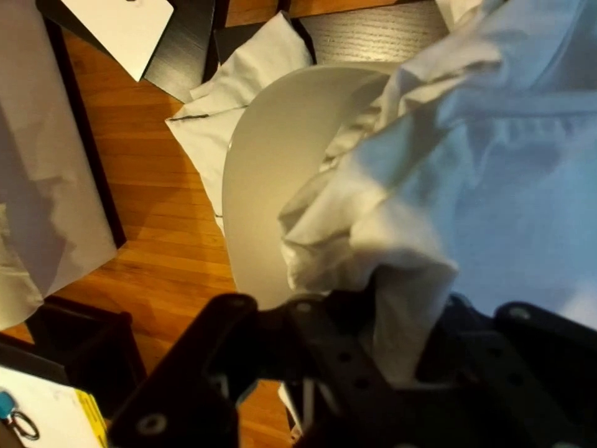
Q: Estimate the real-world distance between the surface at [96, 28] and the surface at [137, 261]. I need it in meters.
A: 1.21 m
Q: distance camera the surface at [165, 238]
I need it in meters.
A: 1.87 m
Q: Depth reading at the surface at [96, 28], in meters?
A: 1.00 m
Q: Which of the two, the surface at [137, 261] or the surface at [46, 154], is further from the camera?
A: The surface at [137, 261]
Q: Depth of the surface at [419, 337] from the viewer, in meters?
A: 0.12 m
Q: Camera distance of the surface at [426, 283], in meters?
A: 0.13 m
Q: At what distance from the camera does the surface at [20, 314] appear, in meters?
A: 1.56 m
